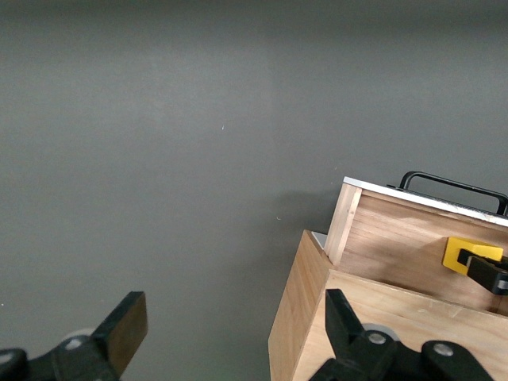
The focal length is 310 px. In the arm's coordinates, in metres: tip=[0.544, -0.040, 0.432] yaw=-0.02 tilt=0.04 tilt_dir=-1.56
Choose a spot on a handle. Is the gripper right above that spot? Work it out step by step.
Handle: pixel (406, 178)
Where the gripper would land: (251, 195)
Error right in the picture ≈ 0.230 m
Error up in the picture ≈ 0.042 m
Picture right, in the arm's axes = (cos(yaw), sin(yaw)) = (cos(-0.02), sin(-0.02)) = (1.000, -0.020)
Picture up, in the arm's axes = (-sin(yaw), cos(yaw)) = (0.020, 1.000)
Move = error right · picture right + error up · picture up = 0.230 · (1.000, -0.020) + 0.042 · (0.020, 1.000) = (0.231, 0.037) m
Target = tip + move = (0.544, -0.040) + (0.231, 0.037) = (0.775, -0.003) m
Length of the move = √(0.231² + 0.037²) = 0.234 m
Lined up (within 0.02 m)? 0.234 ≥ 0.02, so no
